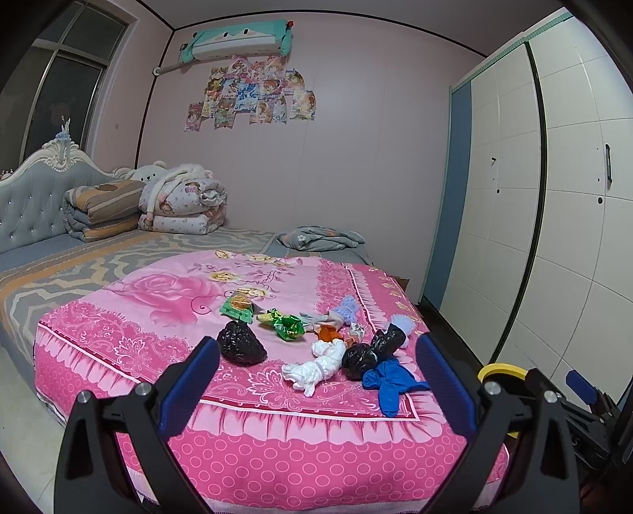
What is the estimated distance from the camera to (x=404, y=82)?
1.541 meters

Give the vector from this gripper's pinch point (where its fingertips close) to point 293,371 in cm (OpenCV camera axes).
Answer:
(-3.0, 10.3, 17.8)

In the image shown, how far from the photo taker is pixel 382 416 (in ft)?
0.881

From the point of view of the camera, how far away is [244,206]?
195.2 centimetres

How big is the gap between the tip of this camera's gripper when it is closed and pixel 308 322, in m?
0.390

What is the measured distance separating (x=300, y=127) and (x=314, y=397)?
196.4 centimetres

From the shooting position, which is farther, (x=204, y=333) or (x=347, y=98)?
(x=347, y=98)

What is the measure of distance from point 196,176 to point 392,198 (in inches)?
59.87

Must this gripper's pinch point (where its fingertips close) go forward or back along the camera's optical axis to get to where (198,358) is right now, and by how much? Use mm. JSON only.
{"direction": "back", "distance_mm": 42}

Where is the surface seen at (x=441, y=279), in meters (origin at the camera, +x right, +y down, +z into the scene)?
(0.974, 0.078, 1.714)

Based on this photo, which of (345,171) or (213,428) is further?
(345,171)

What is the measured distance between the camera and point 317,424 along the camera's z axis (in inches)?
9.93

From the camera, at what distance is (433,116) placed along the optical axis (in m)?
1.612

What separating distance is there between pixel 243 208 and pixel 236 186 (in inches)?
7.94

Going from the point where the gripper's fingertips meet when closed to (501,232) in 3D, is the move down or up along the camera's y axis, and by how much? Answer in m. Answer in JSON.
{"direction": "up", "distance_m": 0.234}

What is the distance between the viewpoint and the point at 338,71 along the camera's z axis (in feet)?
5.112

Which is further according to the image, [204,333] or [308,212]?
[308,212]

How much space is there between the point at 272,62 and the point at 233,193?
1.290 metres

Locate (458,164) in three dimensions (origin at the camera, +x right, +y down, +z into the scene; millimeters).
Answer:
(1099, -814, 1523)

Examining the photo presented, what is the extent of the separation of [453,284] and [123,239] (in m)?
2.258

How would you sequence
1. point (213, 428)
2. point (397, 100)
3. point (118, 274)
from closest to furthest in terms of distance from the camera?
point (213, 428) → point (118, 274) → point (397, 100)

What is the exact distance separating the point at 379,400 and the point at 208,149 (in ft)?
7.297

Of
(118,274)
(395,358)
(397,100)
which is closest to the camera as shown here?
(395,358)

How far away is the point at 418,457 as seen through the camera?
0.206 metres

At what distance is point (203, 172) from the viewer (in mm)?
1575

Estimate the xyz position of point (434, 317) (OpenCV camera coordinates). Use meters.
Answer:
(0.933, 0.383, 1.742)

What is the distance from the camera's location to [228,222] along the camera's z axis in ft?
6.546
